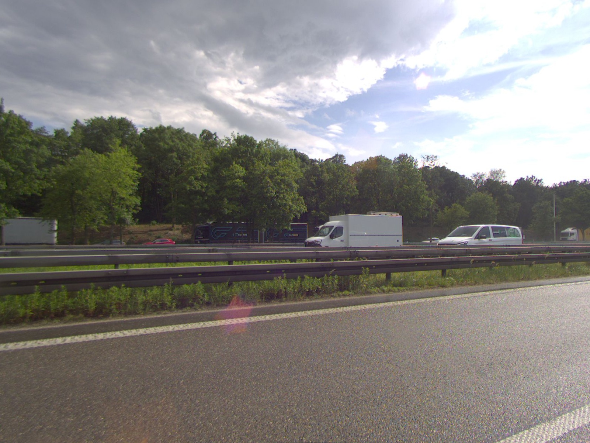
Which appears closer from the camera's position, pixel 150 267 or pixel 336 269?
pixel 150 267

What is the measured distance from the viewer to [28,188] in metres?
33.1

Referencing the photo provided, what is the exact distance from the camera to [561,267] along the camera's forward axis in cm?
1137

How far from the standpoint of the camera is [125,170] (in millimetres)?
33712

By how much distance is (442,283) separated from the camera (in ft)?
29.1

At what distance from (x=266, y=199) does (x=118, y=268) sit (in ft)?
101

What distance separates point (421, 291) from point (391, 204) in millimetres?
42556

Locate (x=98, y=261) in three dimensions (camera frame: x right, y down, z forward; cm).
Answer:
(-327, 65, 625)

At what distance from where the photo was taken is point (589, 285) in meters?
8.83

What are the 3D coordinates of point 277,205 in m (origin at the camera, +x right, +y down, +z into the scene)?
(-1.73, -1.55, 37.04)

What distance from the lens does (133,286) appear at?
20.9 feet

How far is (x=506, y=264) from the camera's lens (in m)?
10.5

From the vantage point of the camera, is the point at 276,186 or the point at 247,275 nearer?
the point at 247,275

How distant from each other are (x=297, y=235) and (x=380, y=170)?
1894cm

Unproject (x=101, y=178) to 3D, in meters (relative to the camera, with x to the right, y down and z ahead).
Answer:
(-16.94, -3.67, 33.00)

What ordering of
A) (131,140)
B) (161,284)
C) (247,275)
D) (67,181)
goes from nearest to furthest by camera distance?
(161,284) < (247,275) < (67,181) < (131,140)

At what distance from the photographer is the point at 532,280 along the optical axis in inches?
397

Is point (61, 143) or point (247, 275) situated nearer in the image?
point (247, 275)

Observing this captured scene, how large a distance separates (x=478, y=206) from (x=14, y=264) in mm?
59153

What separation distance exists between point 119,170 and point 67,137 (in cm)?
5044

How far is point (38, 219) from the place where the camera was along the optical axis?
3634cm

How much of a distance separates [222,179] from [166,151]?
22489 mm

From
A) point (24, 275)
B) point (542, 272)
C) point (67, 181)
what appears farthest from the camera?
point (67, 181)
